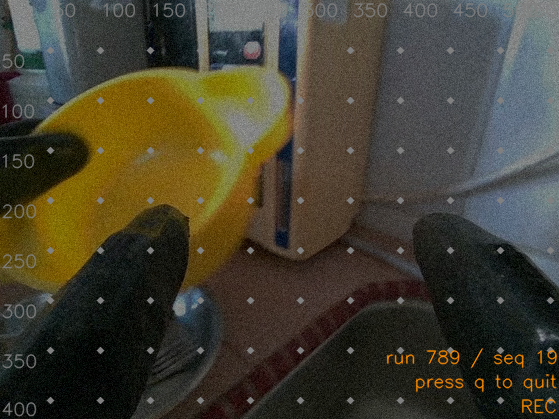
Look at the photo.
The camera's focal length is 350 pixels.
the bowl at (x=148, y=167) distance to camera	0.202 m
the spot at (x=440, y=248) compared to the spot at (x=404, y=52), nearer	The spot at (x=440, y=248)
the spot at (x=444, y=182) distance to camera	0.387 m
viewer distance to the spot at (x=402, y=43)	0.389 m
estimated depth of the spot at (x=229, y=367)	0.249 m
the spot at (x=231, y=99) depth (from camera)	0.170 m
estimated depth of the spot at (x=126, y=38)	0.392 m
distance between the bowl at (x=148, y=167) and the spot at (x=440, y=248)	0.167 m
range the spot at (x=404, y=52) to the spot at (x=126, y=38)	0.314 m
